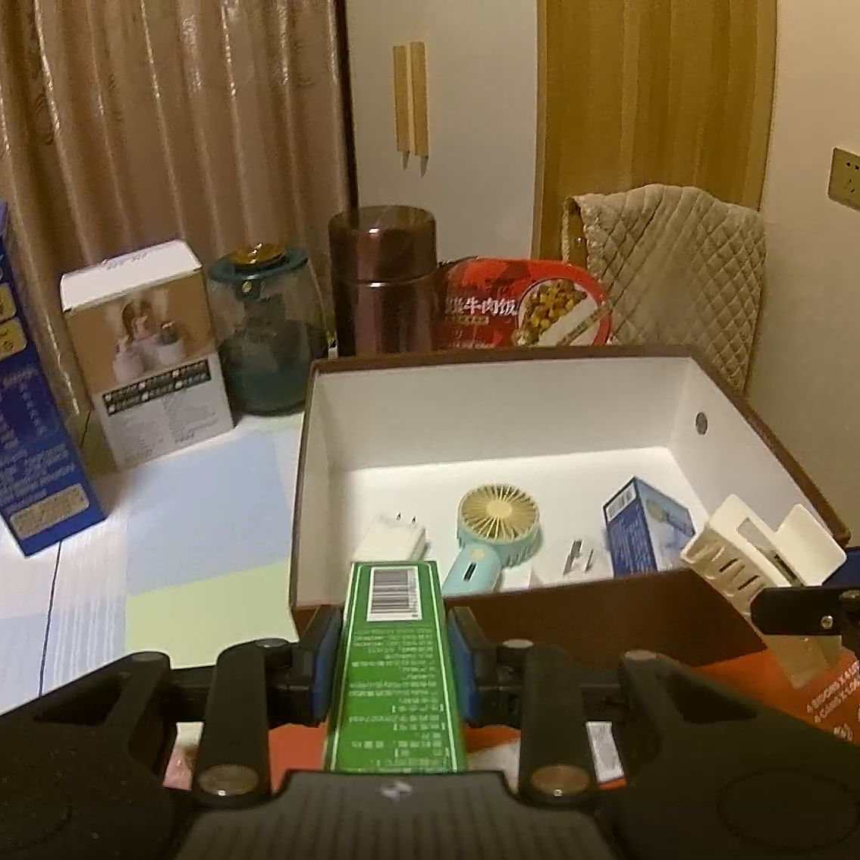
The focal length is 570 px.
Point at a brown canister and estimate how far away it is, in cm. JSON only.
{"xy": [384, 248], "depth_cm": 50.5}
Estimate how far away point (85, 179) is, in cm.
106.1
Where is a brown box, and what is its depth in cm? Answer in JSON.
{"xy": [397, 433], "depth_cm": 49.5}
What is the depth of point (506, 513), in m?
0.422
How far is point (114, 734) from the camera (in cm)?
6.7
